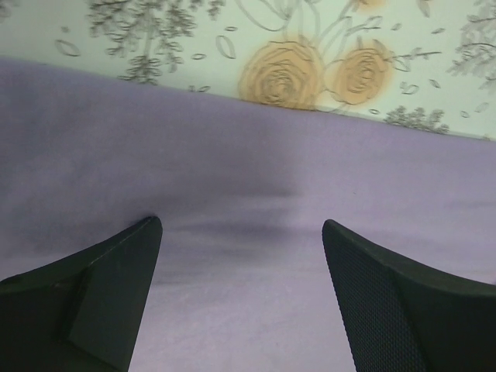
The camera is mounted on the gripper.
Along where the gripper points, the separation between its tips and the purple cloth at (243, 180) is 0.02m.
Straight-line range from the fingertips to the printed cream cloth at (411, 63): 0.12m.
